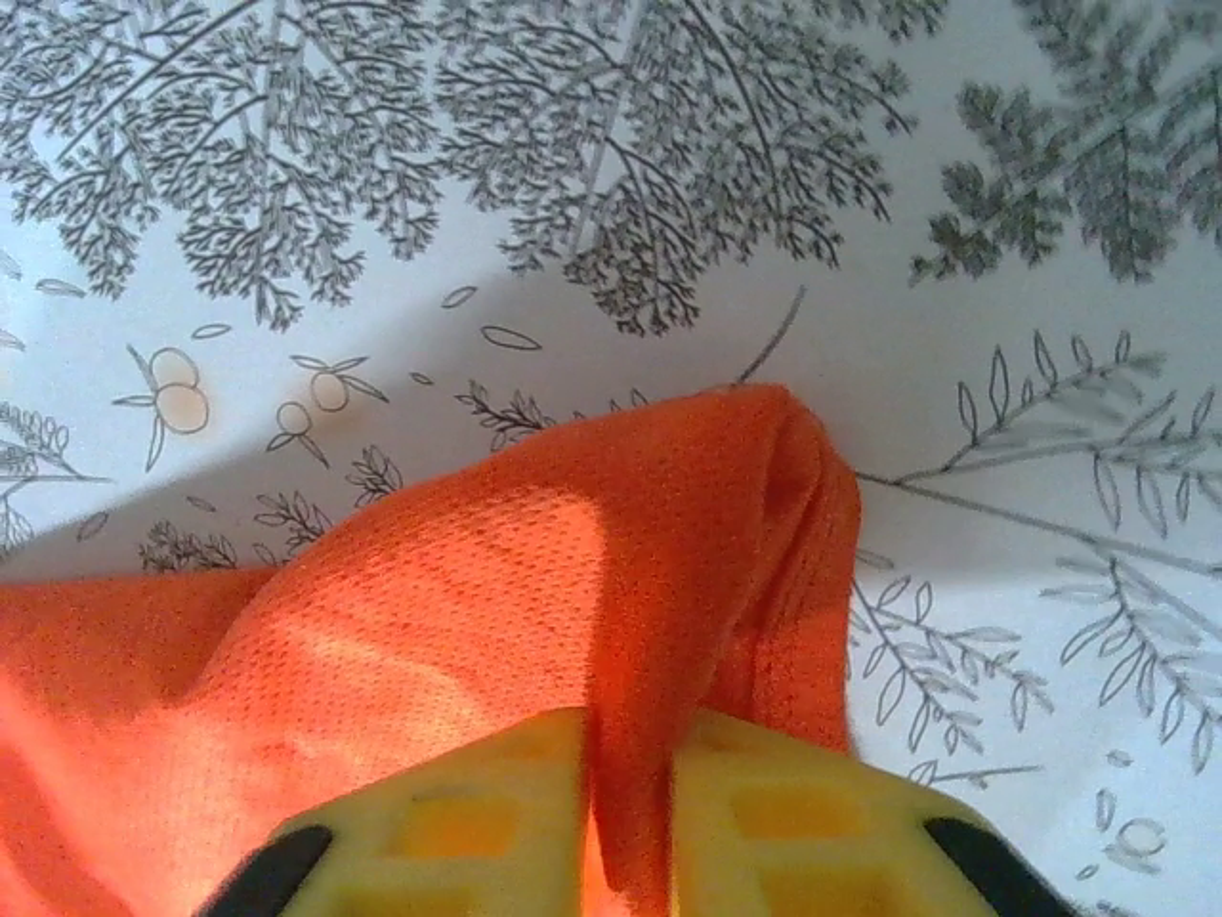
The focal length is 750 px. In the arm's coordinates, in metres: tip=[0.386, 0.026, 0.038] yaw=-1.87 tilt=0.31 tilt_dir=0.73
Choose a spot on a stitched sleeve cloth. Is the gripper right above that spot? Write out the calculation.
Stitched sleeve cloth: at (642, 564)
Spot straight below the gripper: (667, 638)
Error right in the picture ≈ 0.001 m
Error up in the picture ≈ 0.022 m
Picture right, in the arm's axes = (cos(yaw), sin(yaw)) = (cos(-1.87), sin(-1.87)) = (-0.295, -0.956)
Picture up, in the arm's axes = (-sin(yaw), cos(yaw)) = (0.956, -0.295)
Move = error right × picture right + error up × picture up = 0.001 × (-0.295, -0.956) + 0.022 × (0.956, -0.295) = (0.021, -0.007) m
Goal = tip + move = (0.386, 0.026) + (0.021, -0.007) = (0.407, 0.019) m
Distance to move = √(0.021² + (-0.007)²) = 0.022 m
Lined up (within 0.02 m)? 0.022 ≥ 0.02, so no
